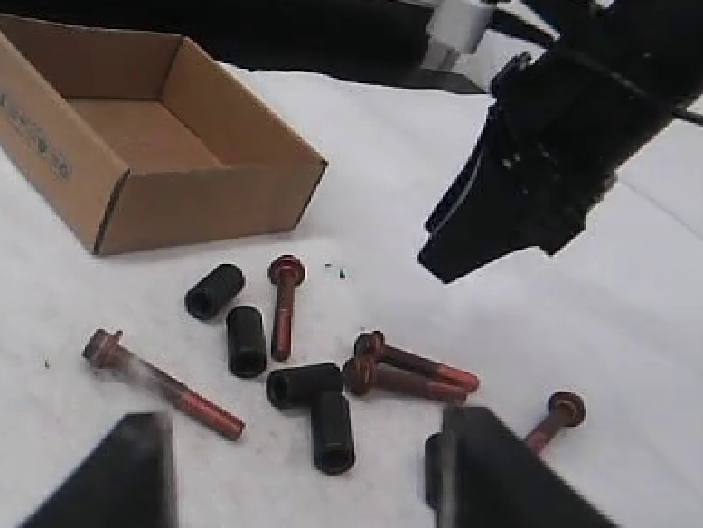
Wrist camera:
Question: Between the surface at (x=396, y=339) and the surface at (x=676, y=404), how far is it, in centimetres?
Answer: ~19.8cm

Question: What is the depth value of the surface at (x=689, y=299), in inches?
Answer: ~28.4in

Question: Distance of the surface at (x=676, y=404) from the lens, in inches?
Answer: ~22.6in

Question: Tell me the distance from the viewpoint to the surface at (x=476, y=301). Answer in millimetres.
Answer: ~570mm

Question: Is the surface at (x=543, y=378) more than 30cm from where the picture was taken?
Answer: yes

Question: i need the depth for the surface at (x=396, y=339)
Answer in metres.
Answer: ~0.493m

